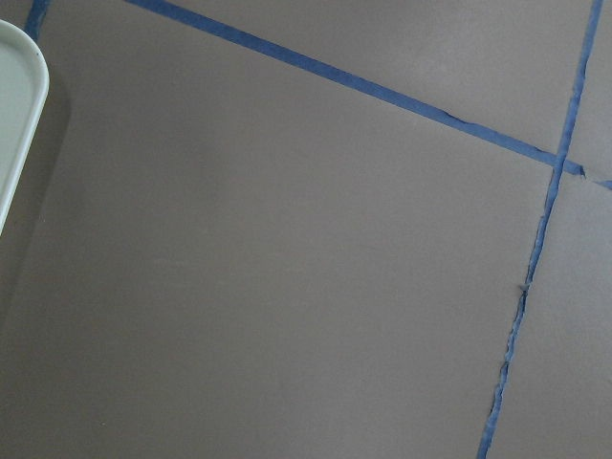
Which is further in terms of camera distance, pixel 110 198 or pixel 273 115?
pixel 273 115

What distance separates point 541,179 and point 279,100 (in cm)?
22.4

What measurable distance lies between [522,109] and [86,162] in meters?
0.332

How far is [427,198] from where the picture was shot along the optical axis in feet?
1.127

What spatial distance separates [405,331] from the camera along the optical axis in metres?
0.341

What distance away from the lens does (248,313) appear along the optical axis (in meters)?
0.314

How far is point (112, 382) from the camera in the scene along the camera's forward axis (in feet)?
0.964

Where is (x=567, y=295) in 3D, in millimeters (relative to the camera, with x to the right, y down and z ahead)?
(220, 53, 373)

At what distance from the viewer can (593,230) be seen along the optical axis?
379 mm

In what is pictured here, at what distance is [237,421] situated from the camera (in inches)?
12.31

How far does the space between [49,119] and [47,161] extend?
0.088 feet

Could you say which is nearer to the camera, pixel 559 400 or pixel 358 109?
pixel 358 109

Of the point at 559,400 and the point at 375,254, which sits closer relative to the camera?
the point at 375,254

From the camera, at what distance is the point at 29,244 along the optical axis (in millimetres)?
282

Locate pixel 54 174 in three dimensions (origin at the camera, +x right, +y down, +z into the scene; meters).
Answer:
(-0.162, -0.037, 0.285)

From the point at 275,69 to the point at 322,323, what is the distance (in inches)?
7.33

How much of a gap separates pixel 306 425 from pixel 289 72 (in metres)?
0.255

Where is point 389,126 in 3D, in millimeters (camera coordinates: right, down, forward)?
(63, -79, 336)

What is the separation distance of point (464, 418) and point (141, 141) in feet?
1.047

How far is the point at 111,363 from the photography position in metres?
0.294

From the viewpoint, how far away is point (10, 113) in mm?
275
